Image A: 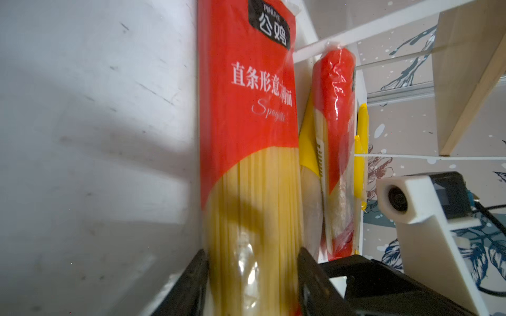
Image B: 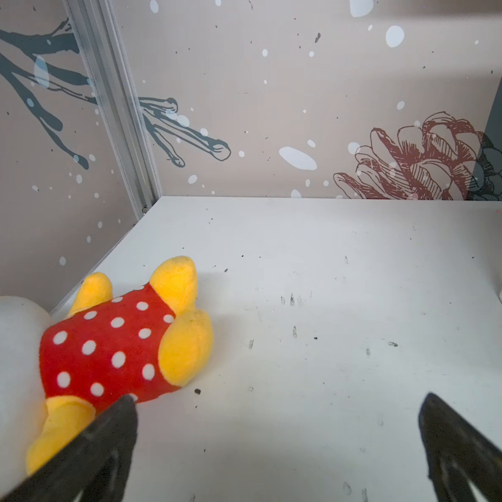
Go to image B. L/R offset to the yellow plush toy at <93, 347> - Left by 0.109 m.
